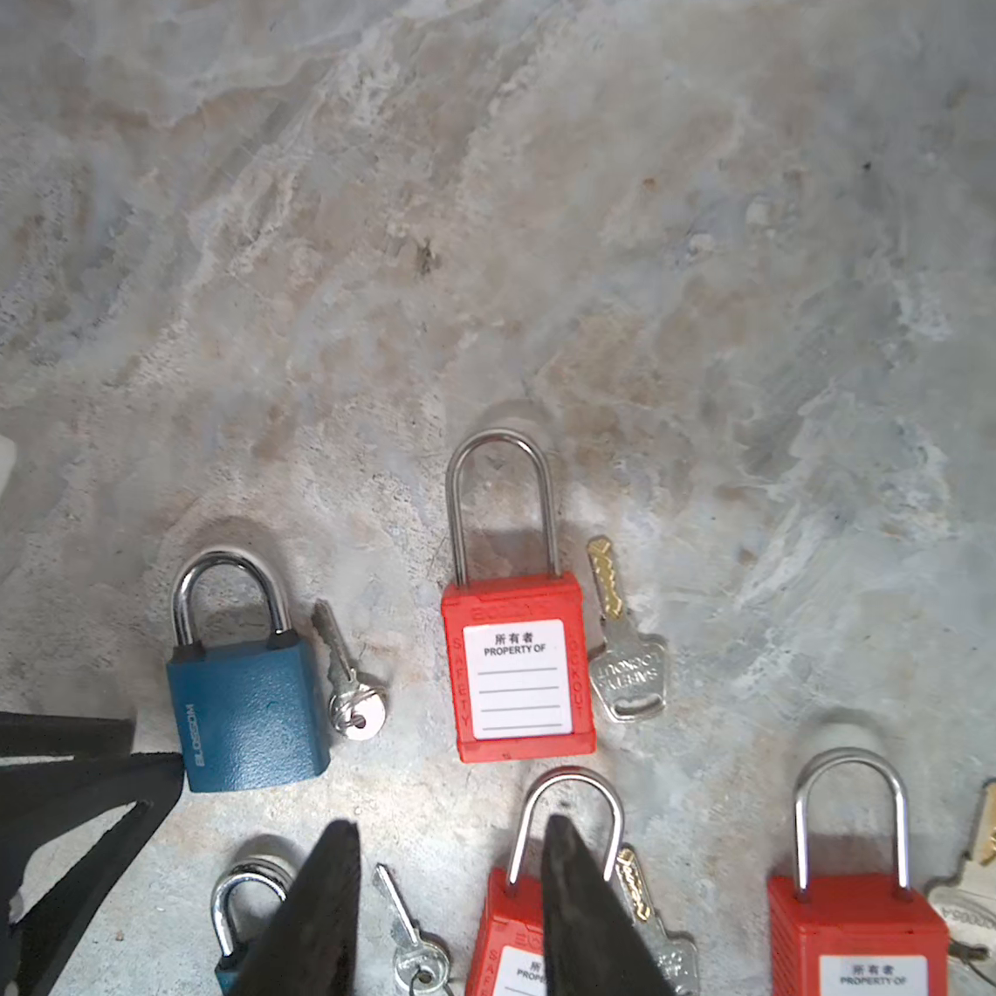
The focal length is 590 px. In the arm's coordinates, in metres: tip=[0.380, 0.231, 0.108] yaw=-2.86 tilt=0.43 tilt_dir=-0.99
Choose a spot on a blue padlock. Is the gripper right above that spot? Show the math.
Blue padlock: pixel (242, 690)
Spot straight below the gripper: (465, 693)
Error right in the image ~ -0.066 m
Error up in the image ~ -0.003 m
Image right, in the arm's axes = (cos(yaw), sin(yaw)) = (cos(-2.86), sin(-2.86)) = (-0.961, -0.278)
Image up, in the arm's axes = (-sin(yaw), cos(yaw)) = (0.278, -0.961)
Move = error right * image right + error up * image up = -0.066 * (-0.961, -0.278) + (-0.003) * (0.278, -0.961) = (0.063, 0.021) m
New position = tip + move = (0.380, 0.231) + (0.063, 0.021) = (0.443, 0.252) m
Distance to move = sqrt(0.063**2 + 0.021**2) = 0.066 m
Lined up (within 0.02 m)? 0.066 >= 0.02, so no
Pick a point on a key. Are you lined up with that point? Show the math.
Key: pixel (626, 668)
Spot straight below the gripper: (465, 693)
Error right in the image ~ 0.048 m
Error up in the image ~ 0.003 m
Image right, in the arm's axes = (cos(yaw), sin(yaw)) = (cos(-2.86), sin(-2.86)) = (-0.961, -0.278)
Image up, in the arm's axes = (-sin(yaw), cos(yaw)) = (0.278, -0.961)
Move = error right * image right + error up * image up = 0.048 * (-0.961, -0.278) + 0.003 * (0.278, -0.961) = (-0.045, -0.016) m
New position = tip + move = (0.380, 0.231) + (-0.045, -0.016) = (0.335, 0.215) m
Distance to move = sqrt((-0.045)**2 + (-0.016)**2) = 0.048 m
Lined up (within 0.02 m)? 0.048 >= 0.02, so no
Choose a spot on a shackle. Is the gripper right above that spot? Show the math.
Shackle: pixel (480, 439)
Spot straight below the gripper: (465, 693)
Error right in the image ~ 0.004 m
Error up in the image ~ 0.067 m
Image right, in the arm's axes = (cos(yaw), sin(yaw)) = (cos(-2.86), sin(-2.86)) = (-0.961, -0.278)
Image up, in the arm's axes = (-sin(yaw), cos(yaw)) = (0.278, -0.961)
Move = error right * image right + error up * image up = 0.004 * (-0.961, -0.278) + 0.067 * (0.278, -0.961) = (0.015, -0.065) m
New position = tip + move = (0.380, 0.231) + (0.015, -0.065) = (0.395, 0.166) m
Distance to move = sqrt(0.015**2 + (-0.065)**2) = 0.067 m
Lined up (within 0.02 m)? 0.067 >= 0.02, so no
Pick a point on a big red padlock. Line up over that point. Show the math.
Big red padlock: pixel (859, 937)
Spot straight below the gripper: (465, 693)
Error right in the image ~ 0.107 m
Error up in the image ~ -0.060 m
Image right, in the arm's axes = (cos(yaw), sin(yaw)) = (cos(-2.86), sin(-2.86)) = (-0.961, -0.278)
Image up, in the arm's axes = (-sin(yaw), cos(yaw)) = (0.278, -0.961)
Move = error right * image right + error up * image up = 0.107 * (-0.961, -0.278) + (-0.060) * (0.278, -0.961) = (-0.120, 0.028) m
New position = tip + move = (0.380, 0.231) + (-0.120, 0.028) = (0.260, 0.259) m
Distance to move = sqrt((-0.120)**2 + 0.028**2) = 0.123 m
Lined up to begin with (within 0.02 m)? 0.123 >= 0.02, so no
